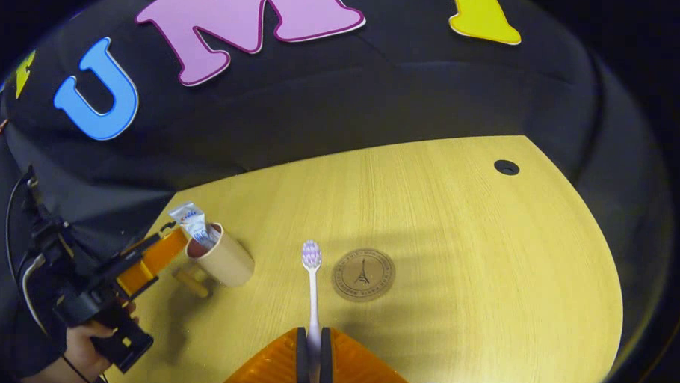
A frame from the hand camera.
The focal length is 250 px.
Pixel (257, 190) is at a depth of 0.596 m.
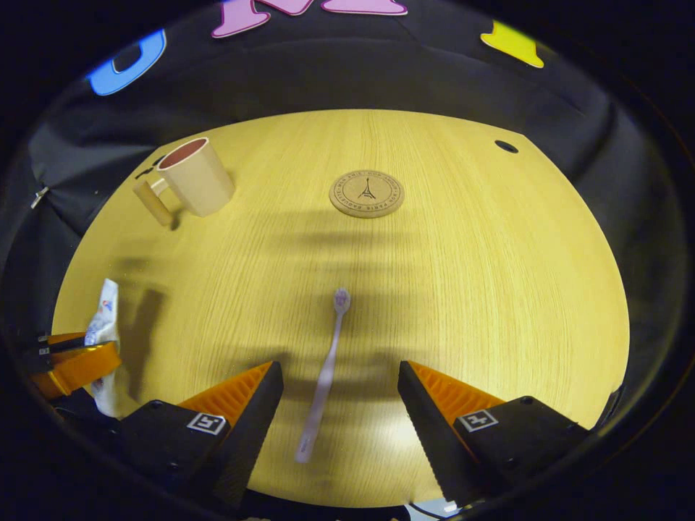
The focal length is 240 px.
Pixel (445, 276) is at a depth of 0.210 m.
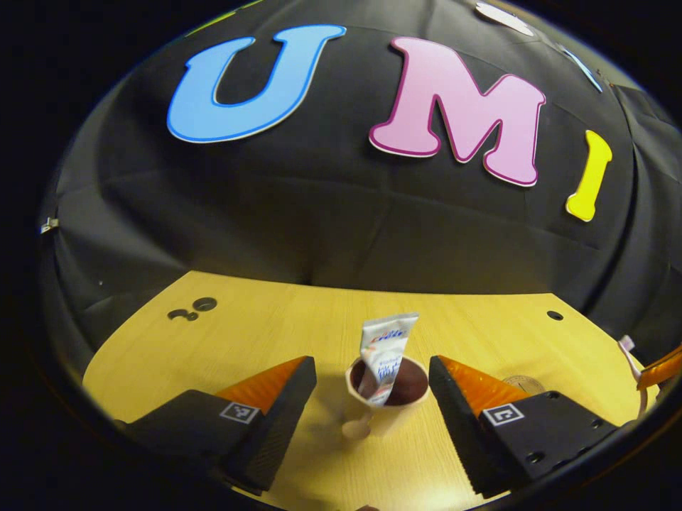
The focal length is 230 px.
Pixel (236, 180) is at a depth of 0.370 m.
